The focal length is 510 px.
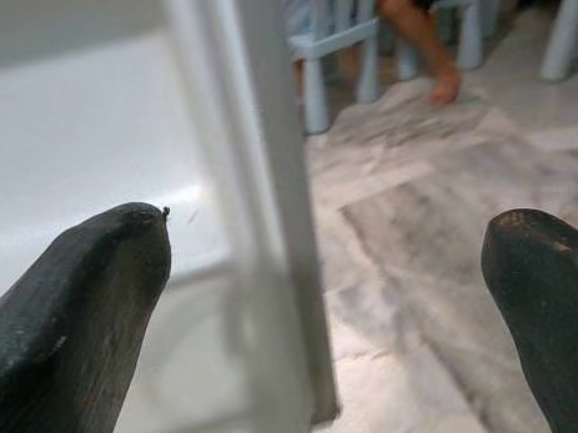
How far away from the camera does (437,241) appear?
1174 millimetres

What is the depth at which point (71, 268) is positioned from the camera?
0.227 ft

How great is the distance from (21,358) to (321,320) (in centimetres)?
44.0

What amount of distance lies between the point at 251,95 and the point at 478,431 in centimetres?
78.5

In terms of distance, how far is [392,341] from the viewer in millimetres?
1000

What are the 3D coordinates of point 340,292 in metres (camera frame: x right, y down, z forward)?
(0.110, 0.162, 1.099)

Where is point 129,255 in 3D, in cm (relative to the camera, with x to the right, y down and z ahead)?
(-2.6, 0.6, 8.2)

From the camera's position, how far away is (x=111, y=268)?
0.075 m

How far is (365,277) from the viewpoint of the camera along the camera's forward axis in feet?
3.681

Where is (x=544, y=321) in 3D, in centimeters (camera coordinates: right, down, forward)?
(4.2, 1.7, 8.3)

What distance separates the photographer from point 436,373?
37.04 inches

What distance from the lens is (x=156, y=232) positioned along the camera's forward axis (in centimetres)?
9.6

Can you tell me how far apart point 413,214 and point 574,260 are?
3.972 ft

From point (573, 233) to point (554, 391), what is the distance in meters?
0.027

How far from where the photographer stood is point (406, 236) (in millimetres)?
1197

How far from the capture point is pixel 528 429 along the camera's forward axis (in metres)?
0.853

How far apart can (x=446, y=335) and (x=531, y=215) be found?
963mm
